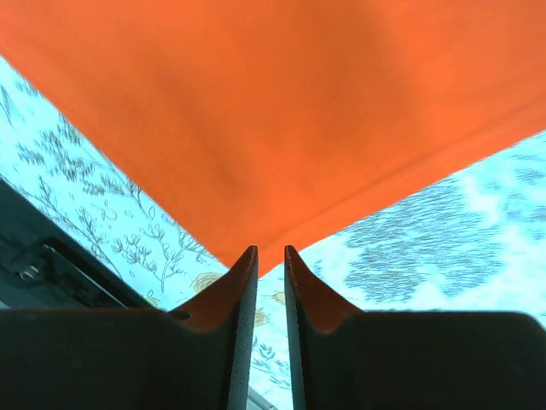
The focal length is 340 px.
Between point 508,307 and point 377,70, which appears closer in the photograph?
point 377,70

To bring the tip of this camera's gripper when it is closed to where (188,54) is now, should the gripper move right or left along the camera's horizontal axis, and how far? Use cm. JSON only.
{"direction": "left", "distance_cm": 4.1}

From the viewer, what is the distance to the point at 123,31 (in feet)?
0.534

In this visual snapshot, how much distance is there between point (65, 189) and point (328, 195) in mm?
175

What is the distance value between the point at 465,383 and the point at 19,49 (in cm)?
23.0

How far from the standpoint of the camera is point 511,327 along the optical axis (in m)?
0.033

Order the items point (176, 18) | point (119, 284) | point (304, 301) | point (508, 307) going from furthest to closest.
point (119, 284)
point (508, 307)
point (176, 18)
point (304, 301)

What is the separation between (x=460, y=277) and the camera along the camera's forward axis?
0.232m

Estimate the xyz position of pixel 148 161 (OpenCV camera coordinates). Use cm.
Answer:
(-7.7, -2.9, 20.5)

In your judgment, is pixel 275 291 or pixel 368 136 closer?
pixel 368 136

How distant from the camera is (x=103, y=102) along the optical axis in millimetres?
185

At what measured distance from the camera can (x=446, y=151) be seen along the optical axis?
0.181 meters

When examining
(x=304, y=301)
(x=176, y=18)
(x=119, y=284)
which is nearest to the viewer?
(x=304, y=301)

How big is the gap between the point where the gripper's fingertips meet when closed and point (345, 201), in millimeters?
77

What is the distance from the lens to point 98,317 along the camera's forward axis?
1.33 inches

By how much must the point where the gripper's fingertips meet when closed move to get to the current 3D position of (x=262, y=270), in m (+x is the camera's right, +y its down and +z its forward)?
(-0.007, 0.026, 0.098)

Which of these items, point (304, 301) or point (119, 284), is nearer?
point (304, 301)

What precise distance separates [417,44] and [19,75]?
20.7 cm

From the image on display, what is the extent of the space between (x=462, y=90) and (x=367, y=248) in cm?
11.0

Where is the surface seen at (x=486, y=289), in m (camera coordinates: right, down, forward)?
(0.152, 0.058, 0.237)

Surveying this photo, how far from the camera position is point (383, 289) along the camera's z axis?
246 millimetres

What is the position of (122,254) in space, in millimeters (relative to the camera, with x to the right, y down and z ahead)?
(-115, 35, 255)

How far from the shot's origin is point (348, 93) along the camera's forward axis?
0.169m

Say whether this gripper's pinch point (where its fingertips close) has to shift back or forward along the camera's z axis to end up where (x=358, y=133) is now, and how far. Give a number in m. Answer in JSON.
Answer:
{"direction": "forward", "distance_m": 0.031}

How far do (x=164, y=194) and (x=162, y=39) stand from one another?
0.093 meters

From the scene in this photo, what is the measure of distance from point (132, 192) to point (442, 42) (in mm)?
194

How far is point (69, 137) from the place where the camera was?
201 millimetres
